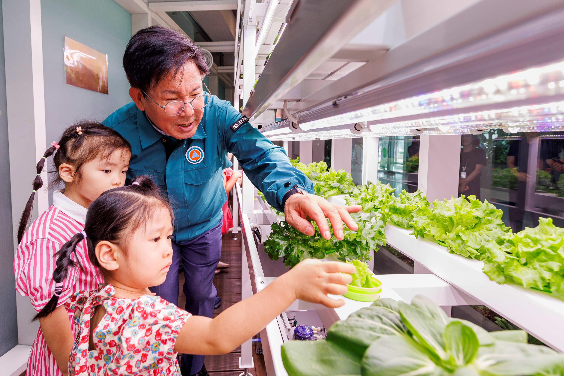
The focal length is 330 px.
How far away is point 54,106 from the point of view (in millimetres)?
3261

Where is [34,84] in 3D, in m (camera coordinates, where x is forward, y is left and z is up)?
(2.62, 1.98, 0.83)

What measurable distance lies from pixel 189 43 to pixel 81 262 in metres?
1.10

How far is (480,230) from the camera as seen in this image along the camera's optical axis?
137 centimetres

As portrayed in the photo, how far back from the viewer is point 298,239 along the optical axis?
4.72 feet

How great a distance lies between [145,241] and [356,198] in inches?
61.0

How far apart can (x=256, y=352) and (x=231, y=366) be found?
24 cm

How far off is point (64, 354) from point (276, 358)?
1066 millimetres

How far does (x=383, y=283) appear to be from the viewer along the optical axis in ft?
3.71

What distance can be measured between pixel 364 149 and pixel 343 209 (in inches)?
93.6

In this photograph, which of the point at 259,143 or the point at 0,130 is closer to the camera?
the point at 259,143

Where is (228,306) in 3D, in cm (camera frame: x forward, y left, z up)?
(370, 60, -133)

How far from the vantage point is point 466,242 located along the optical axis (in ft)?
4.20

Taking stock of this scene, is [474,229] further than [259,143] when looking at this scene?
No

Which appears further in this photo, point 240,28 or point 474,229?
point 240,28

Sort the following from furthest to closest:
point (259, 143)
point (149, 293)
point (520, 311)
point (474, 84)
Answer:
point (259, 143) > point (149, 293) > point (520, 311) > point (474, 84)

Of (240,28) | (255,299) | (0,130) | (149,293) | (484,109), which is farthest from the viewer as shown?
(240,28)

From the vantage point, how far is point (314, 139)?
3176 mm

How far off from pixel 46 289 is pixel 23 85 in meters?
2.09

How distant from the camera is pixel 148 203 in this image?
3.82 ft

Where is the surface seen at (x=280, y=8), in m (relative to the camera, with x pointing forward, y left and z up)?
(1.84, 0.01, 1.00)

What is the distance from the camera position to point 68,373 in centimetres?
117

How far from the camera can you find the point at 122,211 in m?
1.10
